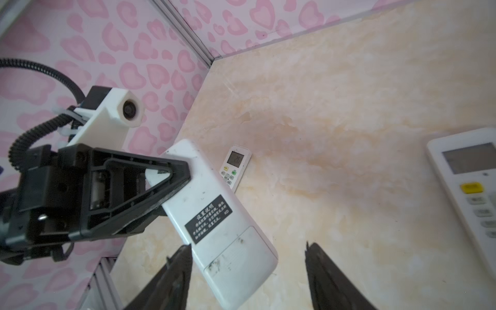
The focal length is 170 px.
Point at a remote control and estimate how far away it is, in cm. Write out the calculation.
Pixel: (215, 204)
Edge pixels: (169, 148), (256, 290)
Size in the image = √((256 − 169)² + (290 − 148)²) = 167 px
True size ≈ 13.1 cm
Distance from the camera = focal length × true size / size in the image = 170 × 13.1 / 167 = 13.3 cm
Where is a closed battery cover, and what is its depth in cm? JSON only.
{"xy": [242, 257], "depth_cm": 13.2}
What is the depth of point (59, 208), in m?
0.12
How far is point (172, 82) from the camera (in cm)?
61.8
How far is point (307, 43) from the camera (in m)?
0.40
